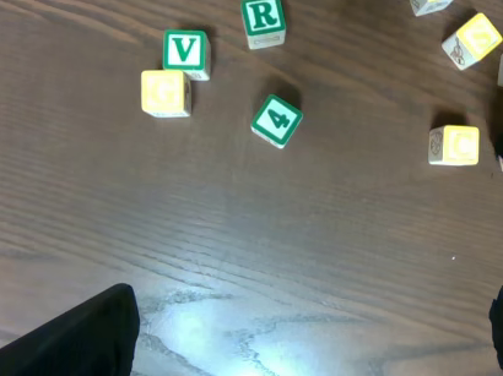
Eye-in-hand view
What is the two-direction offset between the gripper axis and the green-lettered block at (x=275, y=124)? 2.7 centimeters to the left; 3.1 centimeters down
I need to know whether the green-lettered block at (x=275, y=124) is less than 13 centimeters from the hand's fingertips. no
